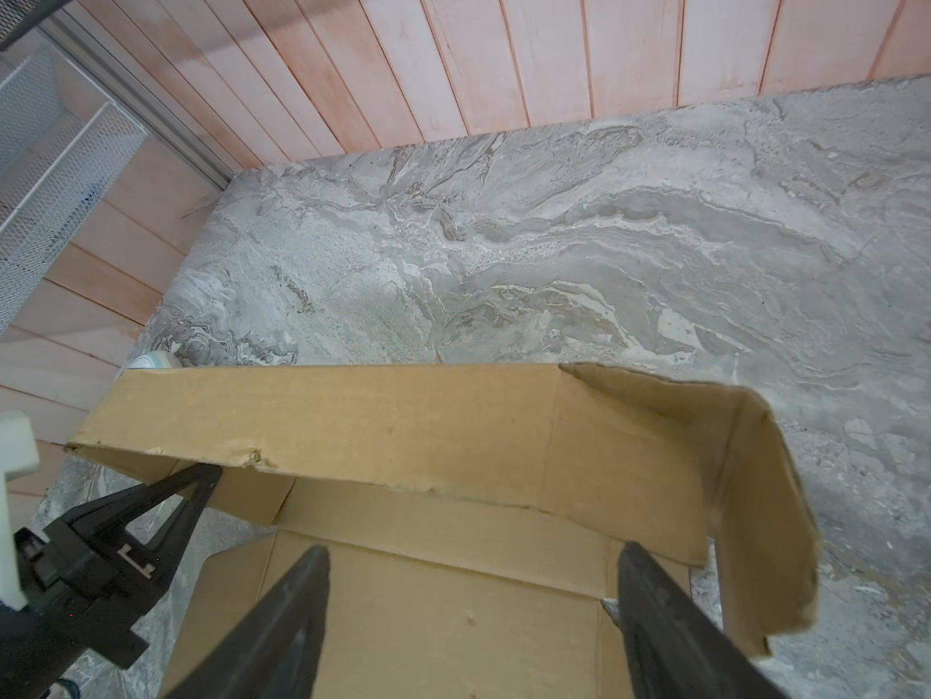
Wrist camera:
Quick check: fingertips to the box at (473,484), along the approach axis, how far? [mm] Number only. 30
